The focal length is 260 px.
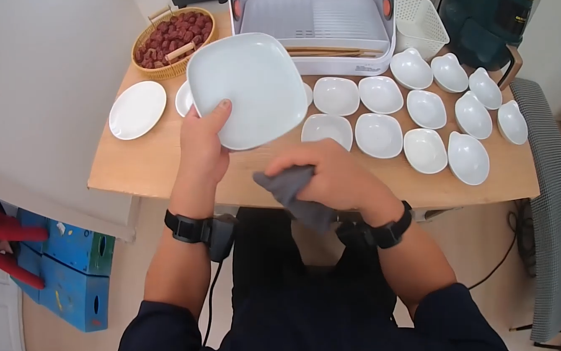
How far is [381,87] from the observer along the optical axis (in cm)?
50.9

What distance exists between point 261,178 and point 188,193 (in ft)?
0.329

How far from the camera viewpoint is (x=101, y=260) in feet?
3.573

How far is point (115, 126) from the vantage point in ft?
1.751

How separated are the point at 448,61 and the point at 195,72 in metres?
0.587

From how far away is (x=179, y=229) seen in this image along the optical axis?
328mm

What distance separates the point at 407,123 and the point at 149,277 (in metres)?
0.559

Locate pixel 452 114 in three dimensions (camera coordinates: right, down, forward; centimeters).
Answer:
(39.1, -12.5, 47.4)

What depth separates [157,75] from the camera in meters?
0.596

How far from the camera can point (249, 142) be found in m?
0.367

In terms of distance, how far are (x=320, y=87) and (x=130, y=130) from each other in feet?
1.490

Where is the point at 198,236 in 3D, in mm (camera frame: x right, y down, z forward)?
(-113, 87, 340)

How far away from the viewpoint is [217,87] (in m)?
0.345

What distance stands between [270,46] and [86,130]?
54.08 inches

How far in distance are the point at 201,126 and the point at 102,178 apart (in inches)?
15.45

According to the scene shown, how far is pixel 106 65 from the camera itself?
1110 mm

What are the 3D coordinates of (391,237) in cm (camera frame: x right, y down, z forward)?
(14.7, 8.5, 31.2)

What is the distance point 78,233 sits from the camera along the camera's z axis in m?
1.042
